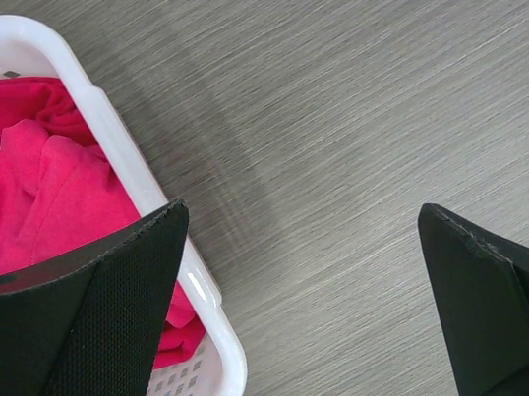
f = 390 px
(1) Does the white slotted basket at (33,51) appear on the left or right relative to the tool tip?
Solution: left
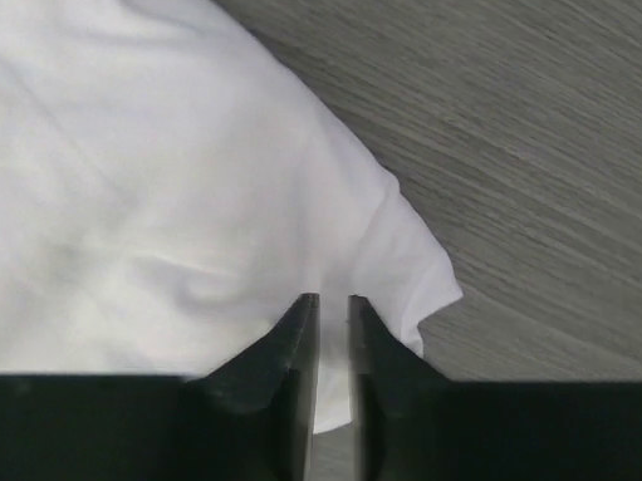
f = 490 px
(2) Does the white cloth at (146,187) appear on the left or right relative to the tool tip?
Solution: left
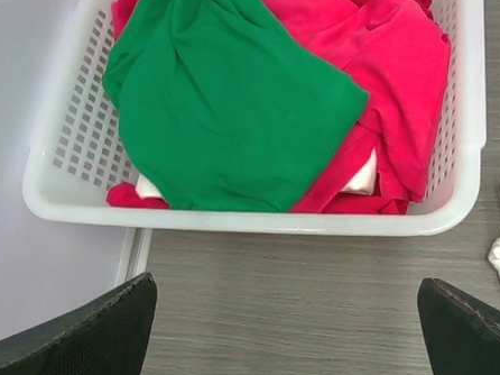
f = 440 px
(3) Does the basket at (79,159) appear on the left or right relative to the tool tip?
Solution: left
